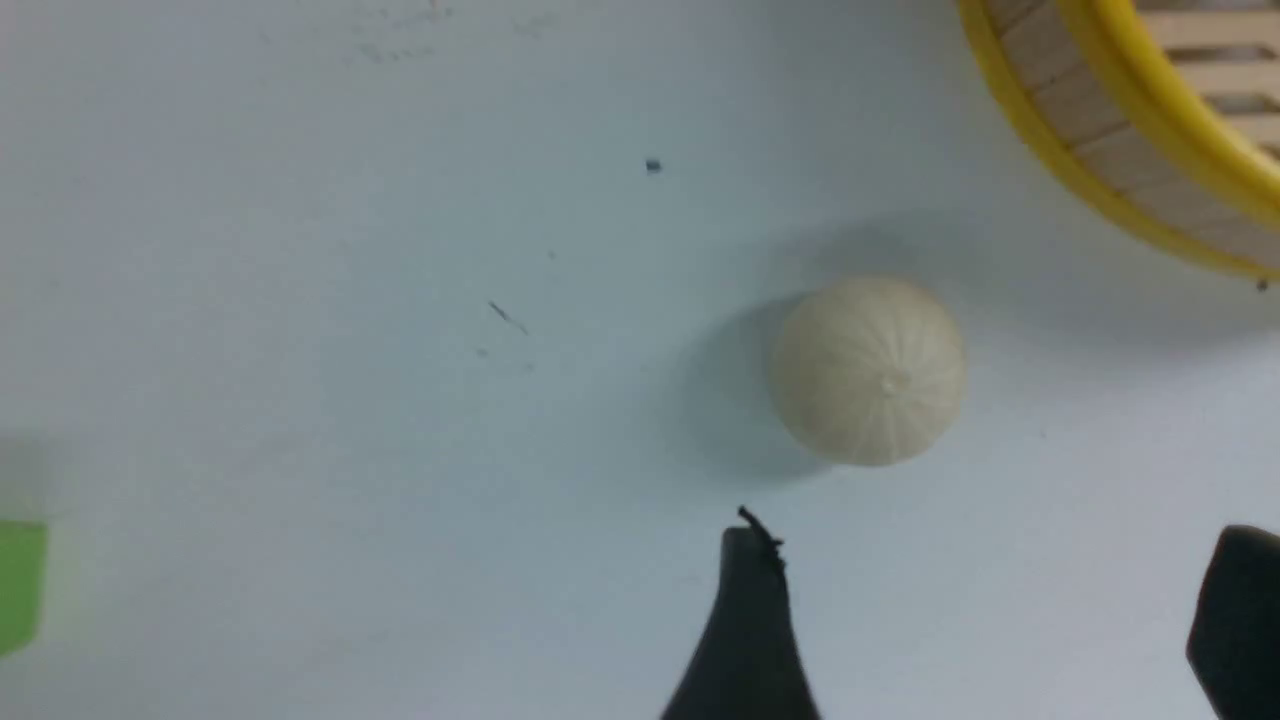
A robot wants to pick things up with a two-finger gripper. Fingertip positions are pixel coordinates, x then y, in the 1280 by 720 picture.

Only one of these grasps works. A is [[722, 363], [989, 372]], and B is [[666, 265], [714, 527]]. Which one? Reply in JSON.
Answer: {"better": "A", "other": "misses"}

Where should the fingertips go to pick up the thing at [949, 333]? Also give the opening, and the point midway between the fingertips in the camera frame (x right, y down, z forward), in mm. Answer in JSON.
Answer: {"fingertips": [[852, 241], [859, 497]], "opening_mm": 72, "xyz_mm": [59, -1, 252]}

